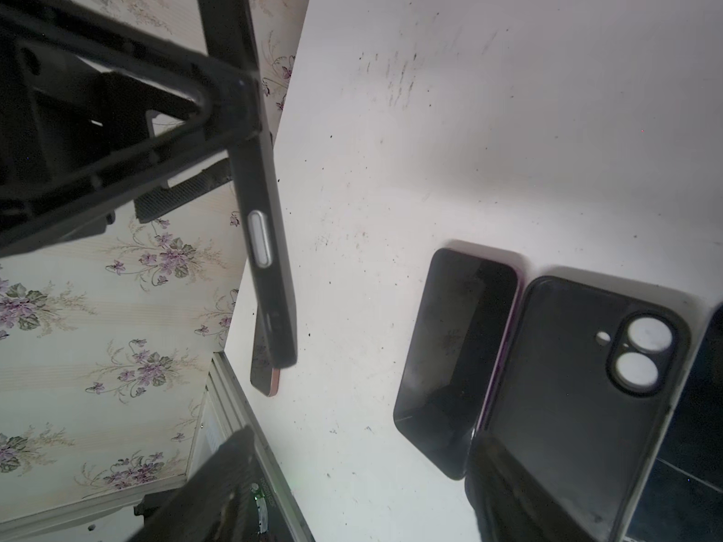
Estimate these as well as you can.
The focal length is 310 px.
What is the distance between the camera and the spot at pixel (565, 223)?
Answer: 7.5 in
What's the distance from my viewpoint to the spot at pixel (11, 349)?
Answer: 18.0 in
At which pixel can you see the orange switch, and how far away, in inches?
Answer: Not found
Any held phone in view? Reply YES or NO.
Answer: YES
